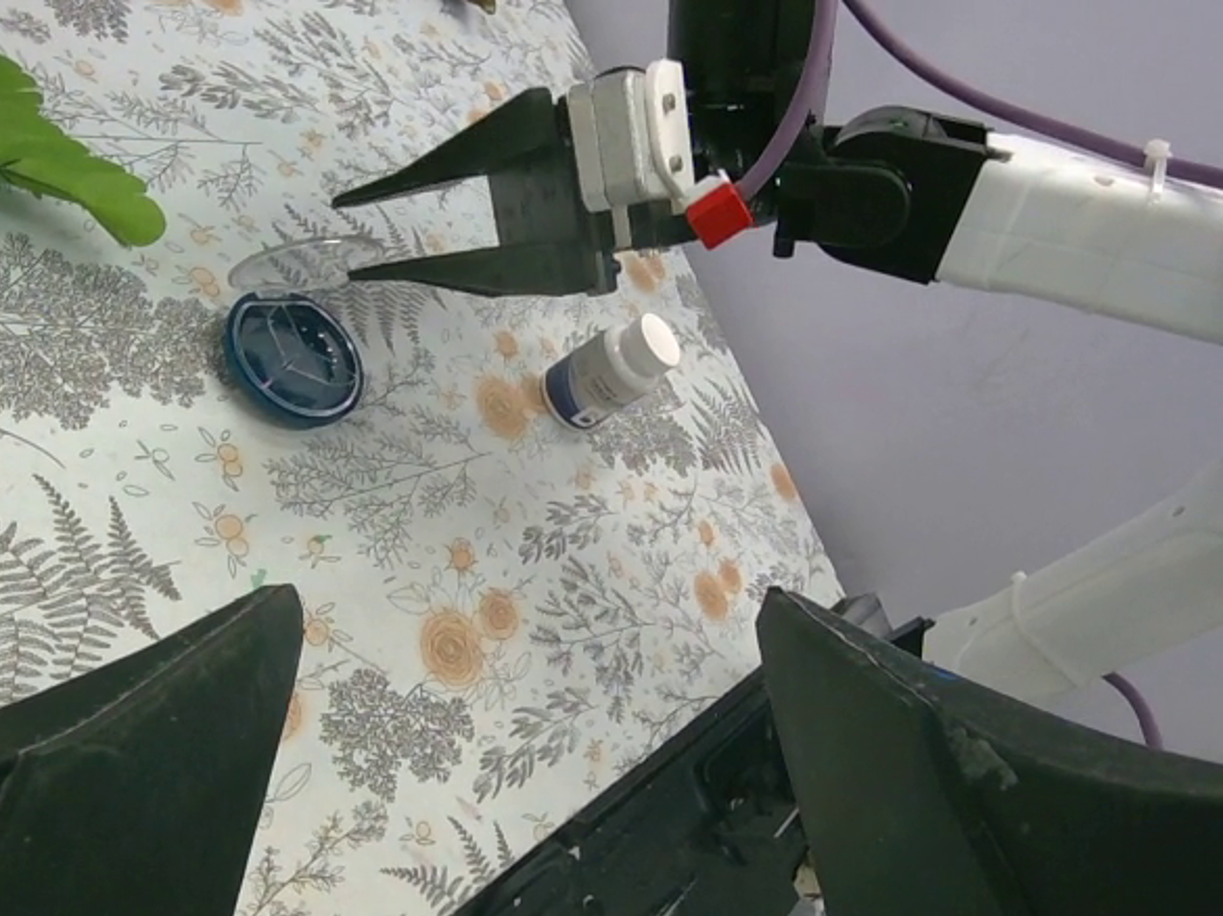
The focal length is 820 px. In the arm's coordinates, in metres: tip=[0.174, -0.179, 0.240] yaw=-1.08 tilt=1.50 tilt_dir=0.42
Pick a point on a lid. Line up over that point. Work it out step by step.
Lid: pixel (318, 262)
Where the gripper would land: (85, 818)
Error right in the picture ≈ 0.030 m
Error up in the picture ≈ 0.305 m
Picture right, in the arm's axes = (cos(yaw), sin(yaw)) = (cos(-1.08), sin(-1.08)) = (0.471, -0.882)
Picture up, in the arm's axes = (-sin(yaw), cos(yaw)) = (0.882, 0.471)
Move = error right · picture right + error up · picture up = 0.030 · (0.471, -0.882) + 0.305 · (0.882, 0.471) = (0.283, 0.117) m
New position = tip + move = (0.174, -0.179) + (0.283, 0.117) = (0.457, -0.062) m
Distance to move = √(0.283² + 0.117²) = 0.306 m
Lined up already (within 0.02 m)? 0.306 ≥ 0.02, so no
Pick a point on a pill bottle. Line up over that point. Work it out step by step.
Pill bottle: pixel (617, 367)
Where the gripper would land: (85, 818)
Error right in the picture ≈ 0.209 m
Error up in the picture ≈ 0.299 m
Picture right, in the arm's axes = (cos(yaw), sin(yaw)) = (cos(-1.08), sin(-1.08)) = (0.471, -0.882)
Picture up, in the arm's axes = (-sin(yaw), cos(yaw)) = (0.882, 0.471)
Move = error right · picture right + error up · picture up = 0.209 · (0.471, -0.882) + 0.299 · (0.882, 0.471) = (0.362, -0.044) m
New position = tip + move = (0.174, -0.179) + (0.362, -0.044) = (0.536, -0.223) m
Distance to move = √(0.362² + (-0.044)²) = 0.365 m
Lined up already (within 0.02 m)? 0.365 ≥ 0.02, so no
